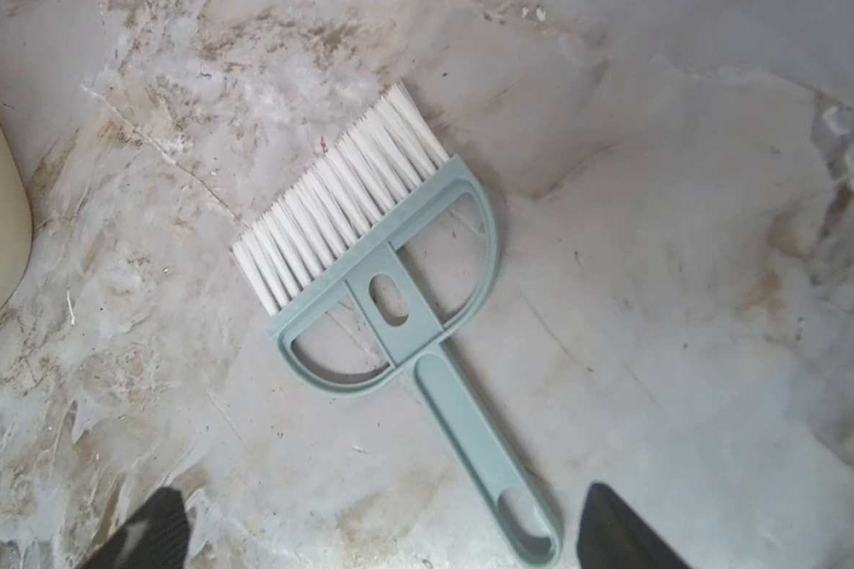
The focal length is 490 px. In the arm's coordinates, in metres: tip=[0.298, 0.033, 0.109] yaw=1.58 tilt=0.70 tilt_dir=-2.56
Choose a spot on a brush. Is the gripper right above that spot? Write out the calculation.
Brush: at (375, 254)
Where the gripper would land: (483, 405)
Offset right in the image ~ -0.041 m
Offset up in the image ~ 0.053 m
Image right, in the arm's axes = (cos(yaw), sin(yaw)) = (cos(1.58), sin(1.58)) = (-0.009, 1.000)
Image up, in the arm's axes = (-sin(yaw), cos(yaw)) = (-1.000, -0.009)
Move = offset right * image right + offset up * image up = -0.041 * (-0.009, 1.000) + 0.053 * (-1.000, -0.009) = (-0.053, -0.041) m
New position = tip + move = (0.298, 0.033) + (-0.053, -0.041) = (0.245, -0.008) m
Distance to move = sqrt((-0.053)**2 + (-0.041)**2) = 0.067 m
Lined up (within 0.02 m)? 0.067 >= 0.02, so no
